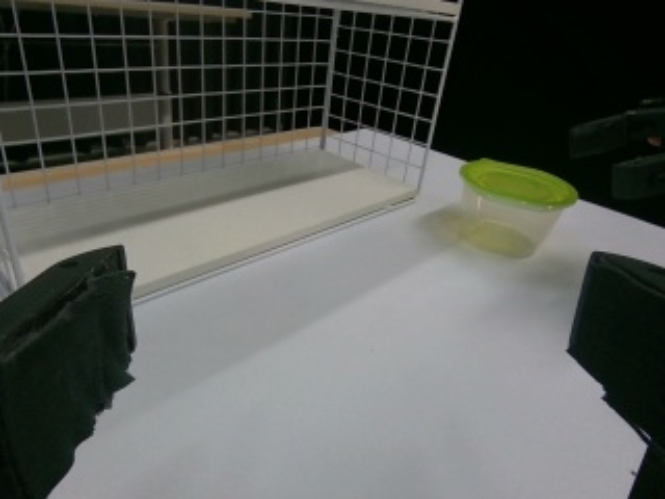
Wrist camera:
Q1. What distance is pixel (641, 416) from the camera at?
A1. 8.0 cm

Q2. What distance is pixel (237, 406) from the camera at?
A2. 23.4 cm

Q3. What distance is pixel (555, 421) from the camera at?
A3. 25.8 cm

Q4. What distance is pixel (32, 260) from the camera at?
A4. 29.5 cm

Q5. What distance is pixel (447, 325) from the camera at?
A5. 32.3 cm

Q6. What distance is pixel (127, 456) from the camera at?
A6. 20.0 cm

